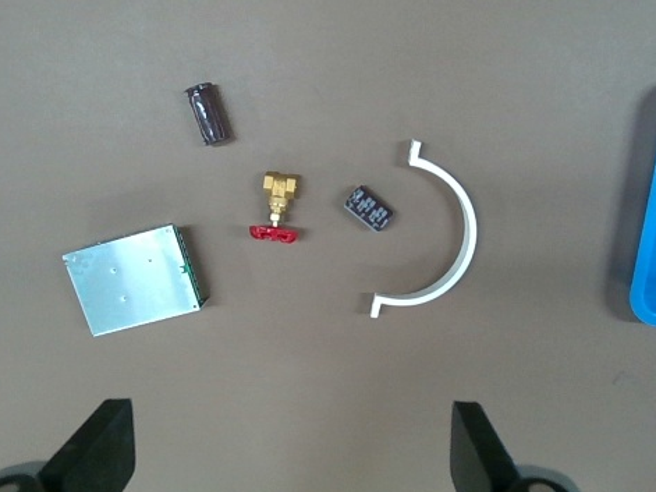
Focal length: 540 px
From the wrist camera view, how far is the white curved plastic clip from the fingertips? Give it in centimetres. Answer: The Euclidean distance from the gripper fingertips to the white curved plastic clip is 44.4 centimetres.
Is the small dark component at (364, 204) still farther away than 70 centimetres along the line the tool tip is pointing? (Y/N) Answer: N
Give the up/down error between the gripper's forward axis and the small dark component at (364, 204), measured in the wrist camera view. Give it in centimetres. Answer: In the wrist camera image, the vertical offset of the small dark component at (364, 204) from the gripper's pointing line is 5.1 centimetres up.
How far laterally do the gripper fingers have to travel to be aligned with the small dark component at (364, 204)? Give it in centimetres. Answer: The lateral shift required before the jaws line up with the small dark component at (364, 204) is 5.0 centimetres right.
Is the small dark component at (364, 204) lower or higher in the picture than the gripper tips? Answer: In the picture, the small dark component at (364, 204) appears higher than the gripper tips.
